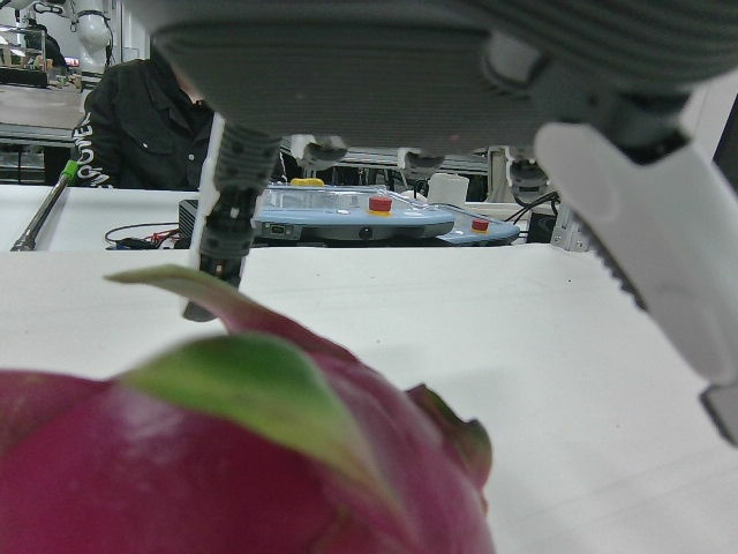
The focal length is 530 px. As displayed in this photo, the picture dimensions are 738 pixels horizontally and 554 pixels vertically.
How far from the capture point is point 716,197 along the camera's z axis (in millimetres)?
73

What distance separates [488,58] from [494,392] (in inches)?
10.26

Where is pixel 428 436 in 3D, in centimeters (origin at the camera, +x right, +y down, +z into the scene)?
(1.2, 3.4, 11.1)

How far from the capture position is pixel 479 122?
9.4cm

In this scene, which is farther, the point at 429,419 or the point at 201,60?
the point at 429,419

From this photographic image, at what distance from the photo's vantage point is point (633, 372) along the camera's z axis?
0.365 meters

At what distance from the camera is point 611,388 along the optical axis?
33.8cm

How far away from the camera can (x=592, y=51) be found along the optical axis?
2.55 inches

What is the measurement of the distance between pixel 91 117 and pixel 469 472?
1433 millimetres

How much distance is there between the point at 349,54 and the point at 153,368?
7.2 centimetres

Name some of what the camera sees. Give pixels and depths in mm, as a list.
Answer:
- dragon fruit (231, 461): 99 mm

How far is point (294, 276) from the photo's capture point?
46.0 centimetres

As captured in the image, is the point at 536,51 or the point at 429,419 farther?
the point at 429,419

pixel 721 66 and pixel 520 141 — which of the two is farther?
pixel 520 141

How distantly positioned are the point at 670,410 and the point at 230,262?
28.9 centimetres

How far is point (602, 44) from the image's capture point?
0.064 meters

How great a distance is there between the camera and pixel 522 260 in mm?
606

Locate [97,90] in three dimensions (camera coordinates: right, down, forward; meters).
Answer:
(-0.666, -0.448, 1.295)
